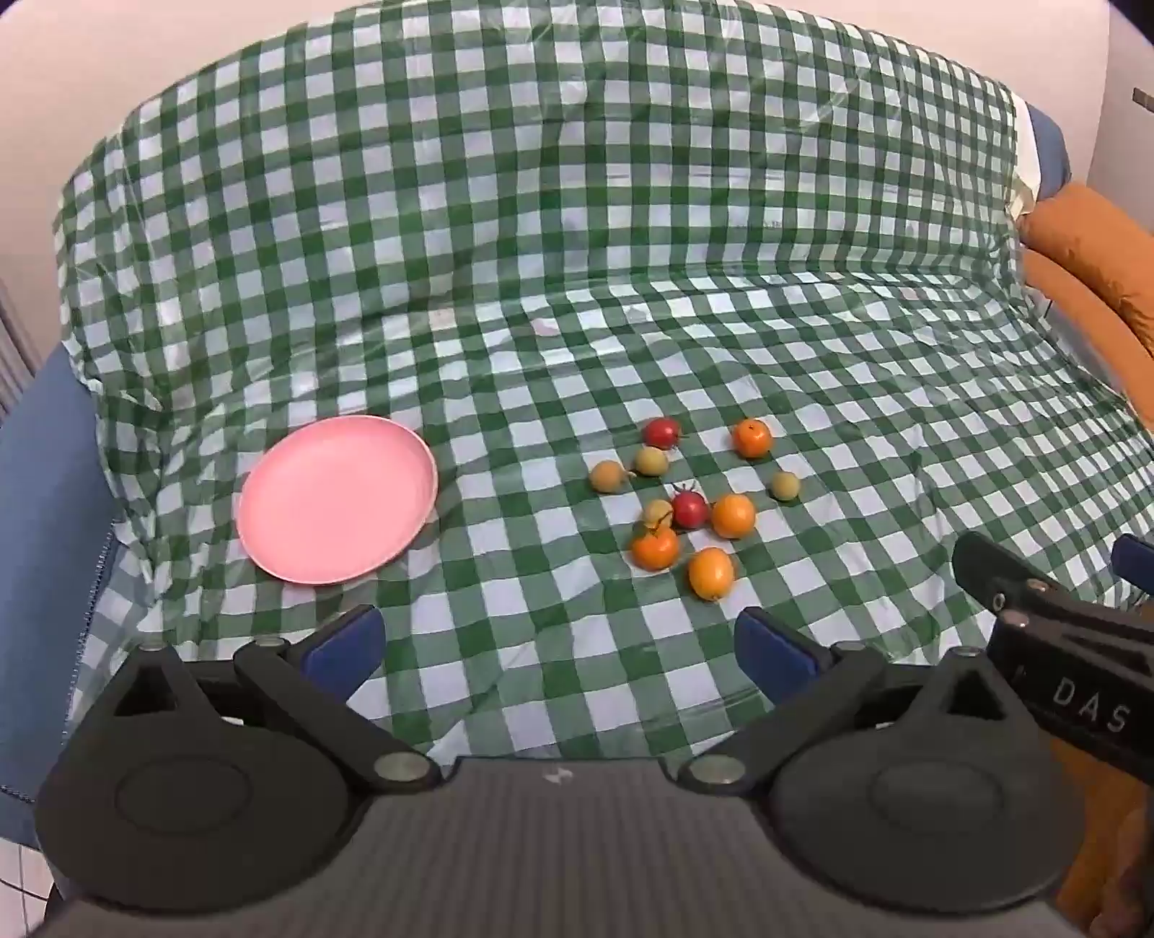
Prompt: Would the pink plate at pixel (x=346, y=490) be in the half of this photo touching the neighbouring image if the neighbour went on the left?
(1) yes (2) no
Response: 1

Prompt: If this photo were cut into a left photo and a right photo, which one, right or left, would the pink plate at pixel (x=346, y=490) mostly be missing from?
(1) right (2) left
Response: 1

Prompt: In a smallest-to-largest lineup, would putting the yellow fruit at pixel (x=711, y=568) before the pink plate at pixel (x=346, y=490) be a mistake?
(1) no (2) yes
Response: 1

